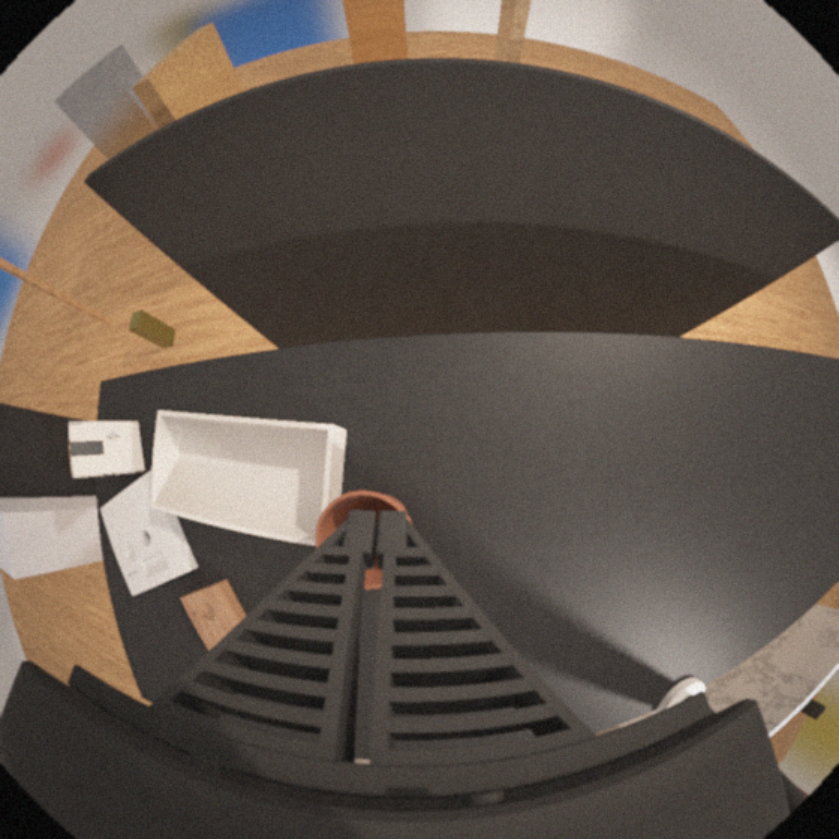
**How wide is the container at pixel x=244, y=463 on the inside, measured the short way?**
~0.106 metres

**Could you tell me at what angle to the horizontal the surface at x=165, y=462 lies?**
~90°

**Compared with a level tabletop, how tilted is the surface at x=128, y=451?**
~66°

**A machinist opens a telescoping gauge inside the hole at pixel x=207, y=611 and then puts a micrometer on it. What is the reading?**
~0.025 metres

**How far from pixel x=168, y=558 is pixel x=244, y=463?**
~0.175 metres

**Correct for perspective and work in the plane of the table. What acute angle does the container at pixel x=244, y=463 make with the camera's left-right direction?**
~4°

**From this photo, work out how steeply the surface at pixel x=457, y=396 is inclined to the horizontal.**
~0°

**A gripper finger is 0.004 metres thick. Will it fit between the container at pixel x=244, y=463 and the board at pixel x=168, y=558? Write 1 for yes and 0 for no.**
1

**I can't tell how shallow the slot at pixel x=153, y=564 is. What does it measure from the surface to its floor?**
~0.006 metres

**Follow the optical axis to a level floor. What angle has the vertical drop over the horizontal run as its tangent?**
~82°

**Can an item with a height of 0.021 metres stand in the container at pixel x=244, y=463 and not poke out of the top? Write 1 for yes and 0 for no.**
1

